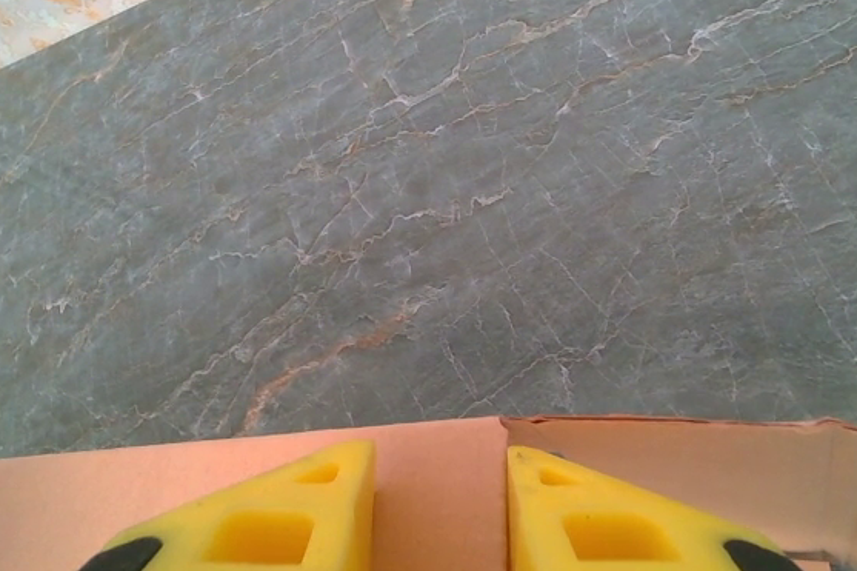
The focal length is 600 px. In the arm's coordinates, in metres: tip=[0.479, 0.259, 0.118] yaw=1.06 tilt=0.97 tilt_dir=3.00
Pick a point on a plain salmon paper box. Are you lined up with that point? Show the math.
Plain salmon paper box: at (437, 500)
Going straight down, the gripper lands at: (444, 475)
Error right in the picture ≈ 0.002 m
Error up in the picture ≈ -0.003 m
Picture right, in the arm's axes = (cos(yaw), sin(yaw)) = (cos(1.06), sin(1.06)) = (0.489, 0.872)
Picture up, in the arm's axes = (-sin(yaw), cos(yaw)) = (-0.872, 0.489)
Move = error right × picture right + error up × picture up = 0.002 × (0.489, 0.872) + (-0.003) × (-0.872, 0.489) = (0.004, 0.000) m
New position = tip + move = (0.479, 0.259) + (0.004, 0.000) = (0.483, 0.259) m
Distance to move = √(0.004² + 0.000²) = 0.004 m
Lined up (within 0.02 m)? 0.004 < 0.02, so yes
